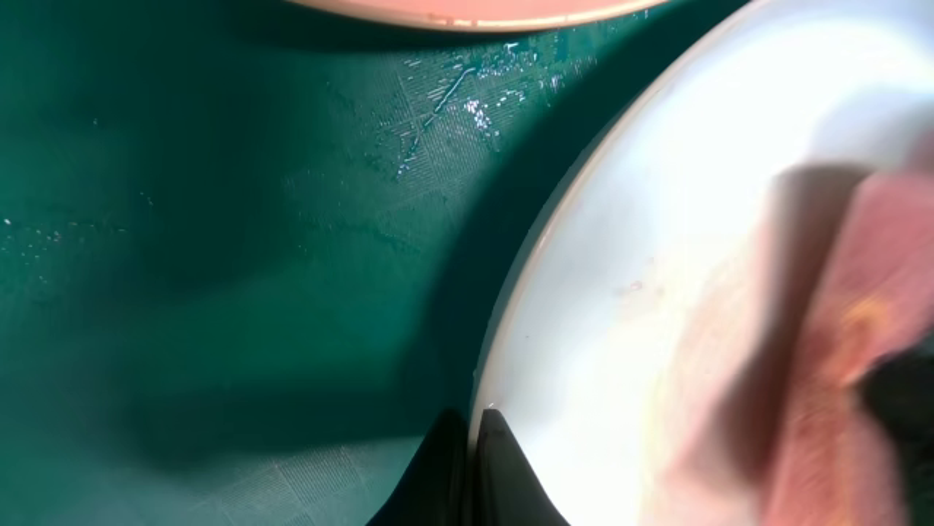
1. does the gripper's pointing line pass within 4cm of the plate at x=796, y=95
no
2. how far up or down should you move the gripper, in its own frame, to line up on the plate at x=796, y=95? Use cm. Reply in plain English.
Go 6.0cm up.
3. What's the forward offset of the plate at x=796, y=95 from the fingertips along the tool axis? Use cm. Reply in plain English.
I'd say 3.9cm.
